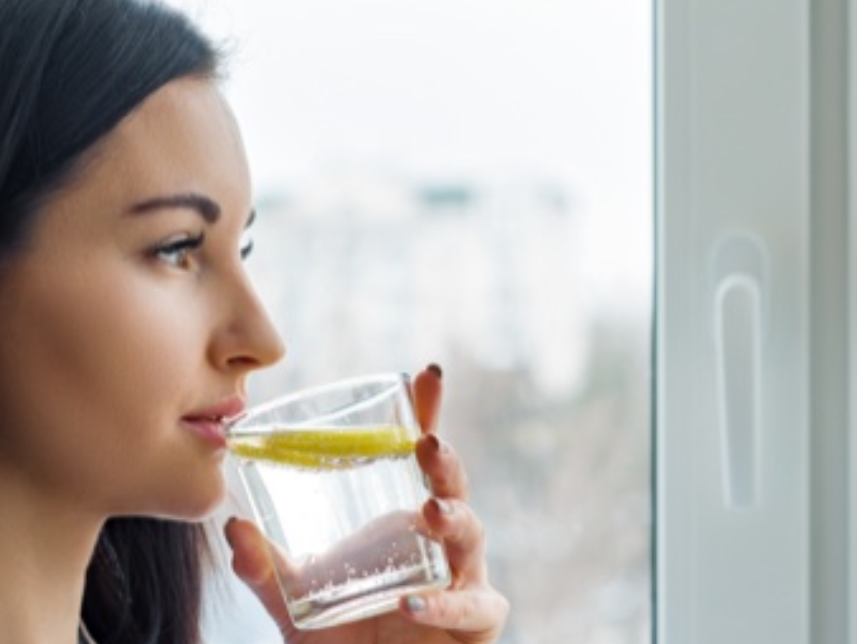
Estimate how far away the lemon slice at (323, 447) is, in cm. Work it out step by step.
Edge pixels: (230, 450), (416, 446)
Physical size ~ 9.8 cm
Apparent size = sqrt((416 - 230)**2 + (450 - 446)**2) = 186 px
Focal length ~ 1930 px
Depth = focal length * physical size / apparent size = 1930 * 9.8 / 186 = 101.7 cm
